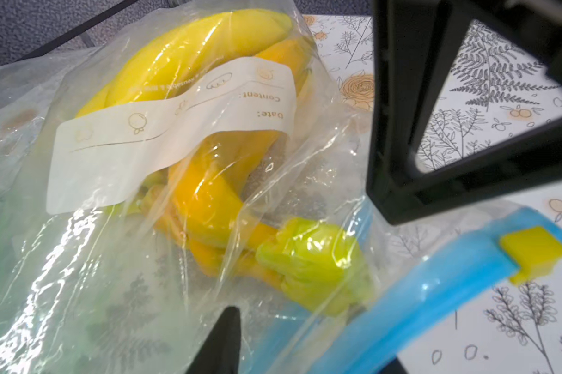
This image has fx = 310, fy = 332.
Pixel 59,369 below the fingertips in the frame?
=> yes
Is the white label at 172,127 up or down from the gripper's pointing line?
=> up
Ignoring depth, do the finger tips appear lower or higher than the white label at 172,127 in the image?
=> lower
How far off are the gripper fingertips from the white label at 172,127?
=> 10.4 centimetres
